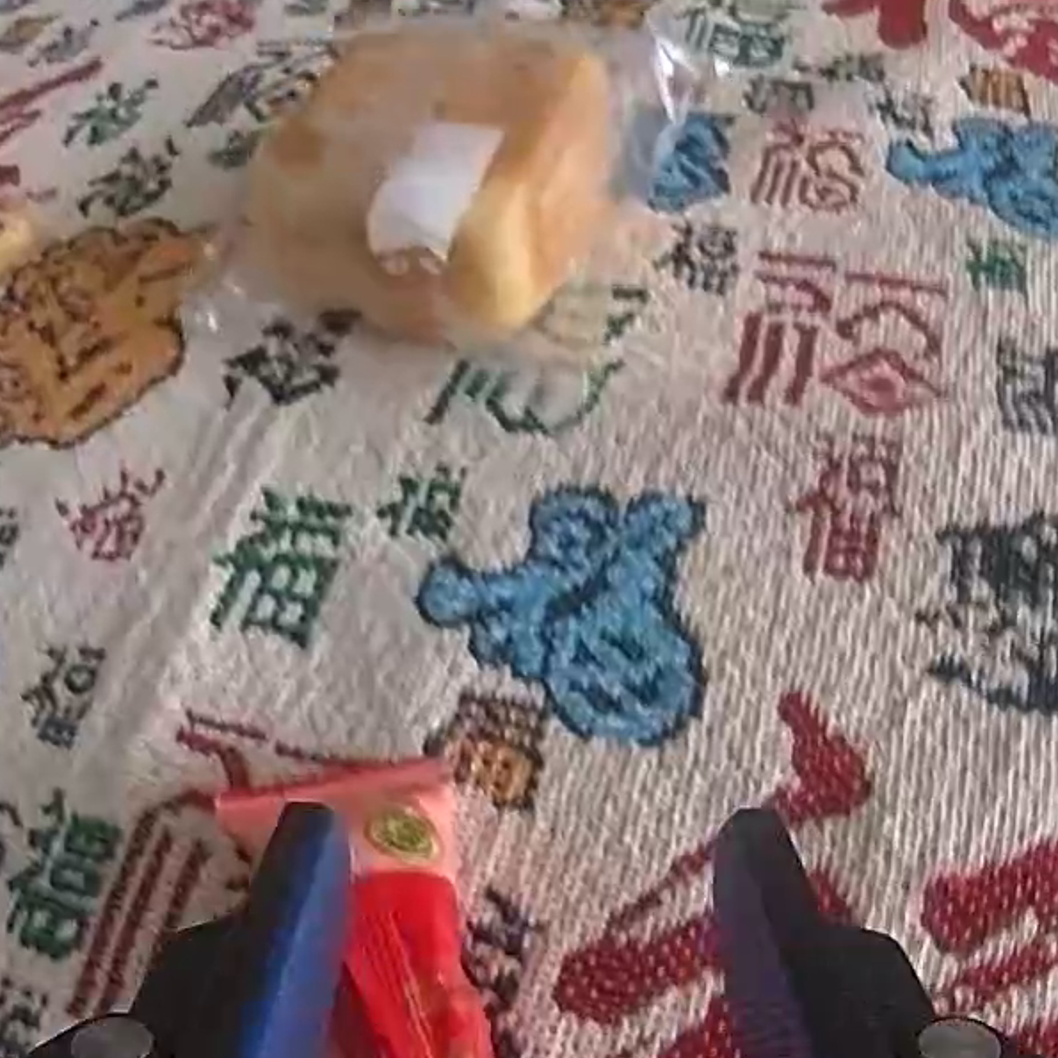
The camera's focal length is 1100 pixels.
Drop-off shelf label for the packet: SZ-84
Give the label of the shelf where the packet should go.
The packet should go to shelf SZ-84.

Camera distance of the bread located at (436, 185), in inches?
About 8.7 inches.

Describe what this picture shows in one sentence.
A gripper is over a pale cloth covered in colourful woven characters and figures, with a red and pink packet by its left jaw and a piece of bread in clear plastic further back.

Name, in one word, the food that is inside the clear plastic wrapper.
Bread

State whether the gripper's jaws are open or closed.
Spread open

